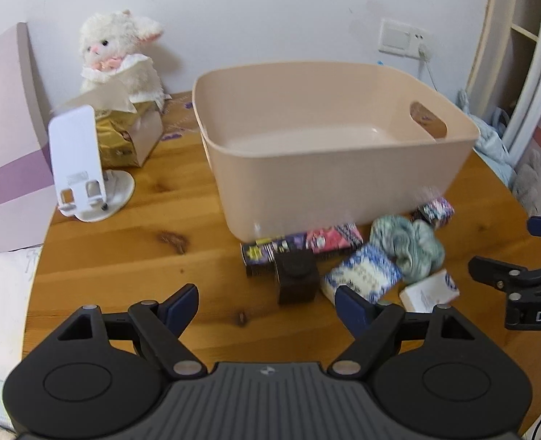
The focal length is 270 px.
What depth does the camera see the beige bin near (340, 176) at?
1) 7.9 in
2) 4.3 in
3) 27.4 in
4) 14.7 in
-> 1)
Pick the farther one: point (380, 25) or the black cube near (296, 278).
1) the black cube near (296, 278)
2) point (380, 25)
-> 2)
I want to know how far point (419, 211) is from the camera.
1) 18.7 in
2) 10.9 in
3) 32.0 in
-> 2)
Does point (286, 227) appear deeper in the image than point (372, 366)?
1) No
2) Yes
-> 2)
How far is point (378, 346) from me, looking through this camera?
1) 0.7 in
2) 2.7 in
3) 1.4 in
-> 2)
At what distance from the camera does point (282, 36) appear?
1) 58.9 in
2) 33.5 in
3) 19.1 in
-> 3)
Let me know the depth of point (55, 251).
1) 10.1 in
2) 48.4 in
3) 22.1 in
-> 1)
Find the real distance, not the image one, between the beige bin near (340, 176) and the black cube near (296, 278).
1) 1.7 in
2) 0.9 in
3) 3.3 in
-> 3)
